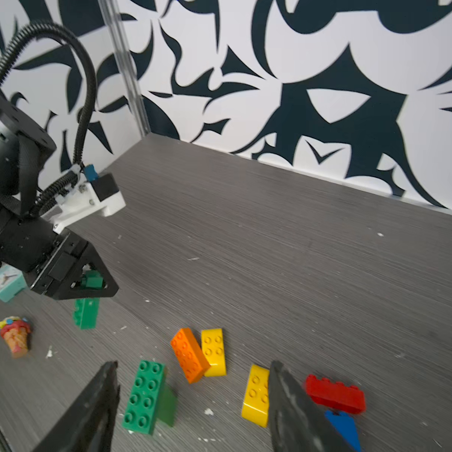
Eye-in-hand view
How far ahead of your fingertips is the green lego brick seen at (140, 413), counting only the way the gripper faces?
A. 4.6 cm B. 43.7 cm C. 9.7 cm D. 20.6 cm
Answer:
C.
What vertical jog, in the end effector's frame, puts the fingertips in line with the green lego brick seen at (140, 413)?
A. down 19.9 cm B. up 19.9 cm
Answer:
A.
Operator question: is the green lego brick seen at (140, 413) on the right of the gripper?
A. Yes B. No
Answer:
B.
